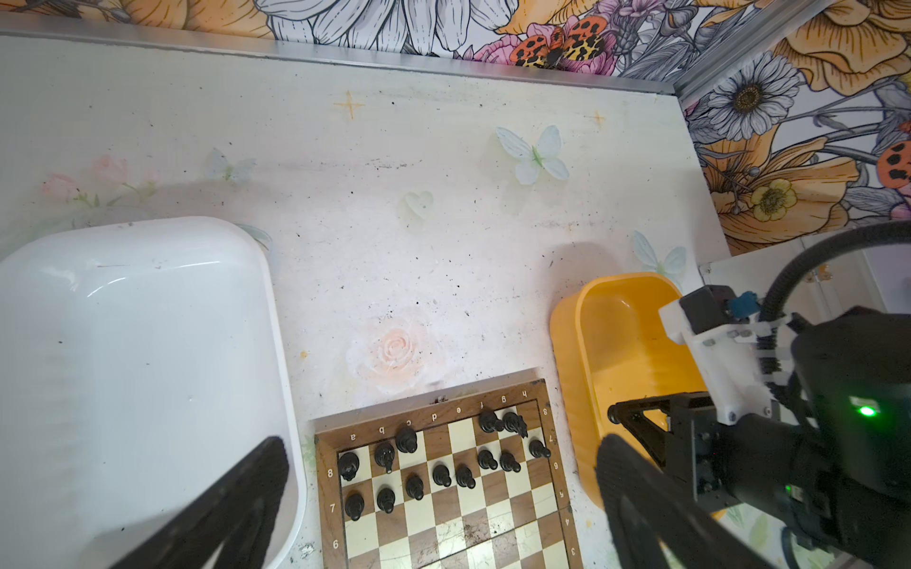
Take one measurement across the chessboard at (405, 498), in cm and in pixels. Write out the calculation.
True size: about 23.8 cm
Edge pixels: (320, 513), (563, 473)
Size in pixels = sqrt((563 - 320)^2 + (513 - 473)^2) = 246 px
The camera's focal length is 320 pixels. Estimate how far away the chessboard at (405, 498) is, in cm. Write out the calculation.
Distance from the camera = focal length * true size / size in pixels = 320 * 23.8 / 246 = 31.0 cm
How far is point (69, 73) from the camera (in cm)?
29.8
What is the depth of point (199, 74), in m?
0.33
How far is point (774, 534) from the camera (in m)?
0.42
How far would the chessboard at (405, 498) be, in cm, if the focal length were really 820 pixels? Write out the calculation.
Distance from the camera = focal length * true size / size in pixels = 820 * 23.8 / 246 = 79.3 cm
